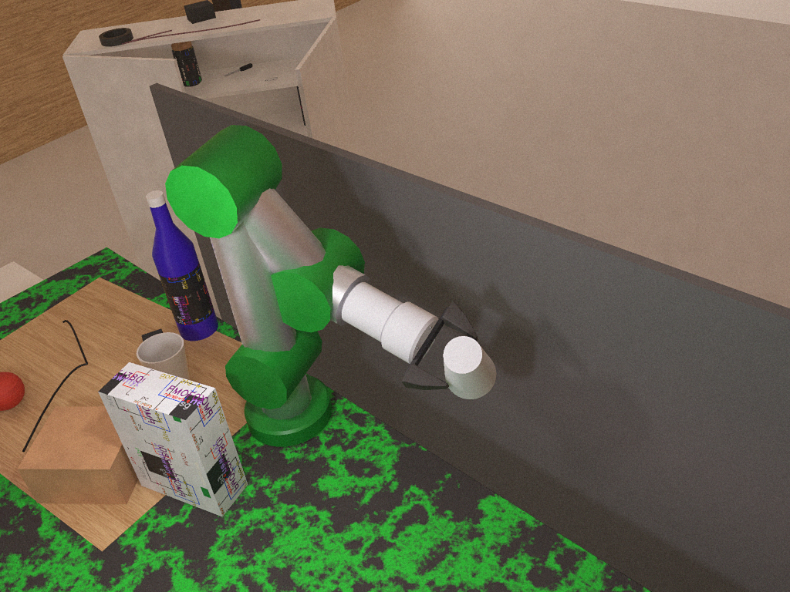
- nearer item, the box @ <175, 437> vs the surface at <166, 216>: box @ <175, 437>
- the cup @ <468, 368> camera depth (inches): 41.4
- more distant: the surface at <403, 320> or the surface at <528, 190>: surface at <528, 190>
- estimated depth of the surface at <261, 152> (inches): 42.0
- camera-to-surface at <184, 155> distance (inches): 73.1
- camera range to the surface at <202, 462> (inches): 44.1
